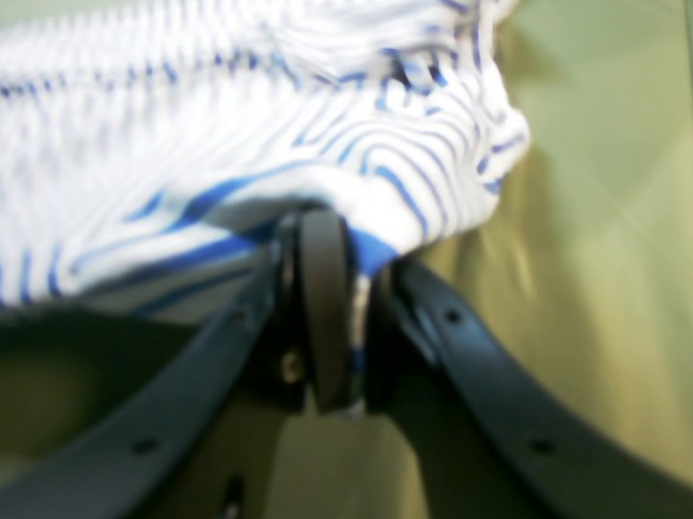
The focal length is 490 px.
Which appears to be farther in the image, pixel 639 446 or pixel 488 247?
pixel 488 247

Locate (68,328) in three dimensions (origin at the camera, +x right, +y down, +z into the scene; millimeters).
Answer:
(-160, 40, 278)

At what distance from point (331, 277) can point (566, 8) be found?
0.402 meters

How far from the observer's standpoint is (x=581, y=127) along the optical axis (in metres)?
0.325

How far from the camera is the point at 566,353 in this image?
0.814 ft

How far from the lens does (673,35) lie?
14.01 inches

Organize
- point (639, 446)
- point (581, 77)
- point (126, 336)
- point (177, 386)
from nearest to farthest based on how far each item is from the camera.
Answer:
point (177, 386)
point (639, 446)
point (126, 336)
point (581, 77)

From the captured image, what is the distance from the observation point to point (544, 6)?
0.399 m

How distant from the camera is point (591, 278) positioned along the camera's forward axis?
26.7 cm

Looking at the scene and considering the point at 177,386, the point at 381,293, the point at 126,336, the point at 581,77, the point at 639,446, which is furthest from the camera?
the point at 581,77

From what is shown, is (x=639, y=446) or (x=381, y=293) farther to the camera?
(x=639, y=446)

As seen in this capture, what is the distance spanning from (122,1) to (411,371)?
23.91 inches

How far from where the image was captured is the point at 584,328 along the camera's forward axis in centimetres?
25.3

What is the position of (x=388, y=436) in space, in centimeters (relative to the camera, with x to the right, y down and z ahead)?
(2.1, 9.0, 24.4)

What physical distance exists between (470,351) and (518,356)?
0.194 m

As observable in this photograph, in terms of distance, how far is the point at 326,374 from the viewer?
0.322ft

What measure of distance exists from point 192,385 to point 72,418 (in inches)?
9.56

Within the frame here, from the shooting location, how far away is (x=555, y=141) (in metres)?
0.323

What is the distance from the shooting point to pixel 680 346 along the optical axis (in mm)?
240

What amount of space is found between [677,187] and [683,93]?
8.3 cm

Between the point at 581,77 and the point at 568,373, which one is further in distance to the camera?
the point at 581,77

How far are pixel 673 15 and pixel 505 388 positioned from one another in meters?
0.424

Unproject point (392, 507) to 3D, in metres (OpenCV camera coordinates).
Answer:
(0.022, 0.119, 0.227)
